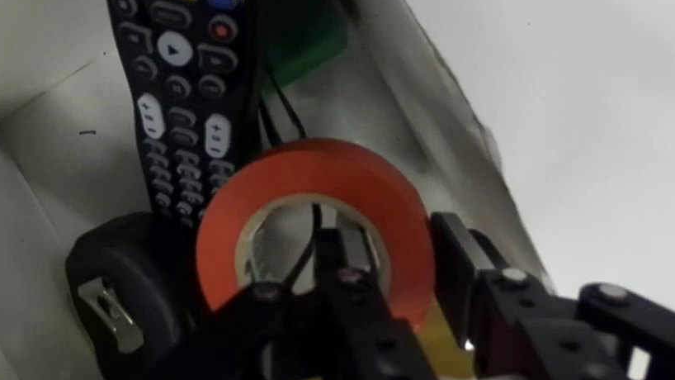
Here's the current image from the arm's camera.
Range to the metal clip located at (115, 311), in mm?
roughly 220 millimetres
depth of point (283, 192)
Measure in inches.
roughly 6.3 inches
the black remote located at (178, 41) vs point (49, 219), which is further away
point (49, 219)
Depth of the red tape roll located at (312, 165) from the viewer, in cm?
roughly 15.8 centimetres
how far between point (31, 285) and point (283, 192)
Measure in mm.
roughly 137 millimetres
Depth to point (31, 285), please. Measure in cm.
roughly 22.8 centimetres
